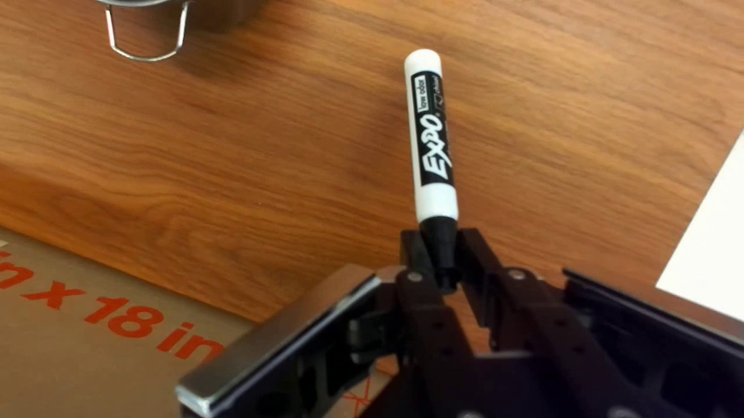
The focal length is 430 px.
| sensor-to-marker at pixel (435, 193) distance | 6.6 inches |
| width (the marker at pixel (435, 193)) | 0.6 inches |
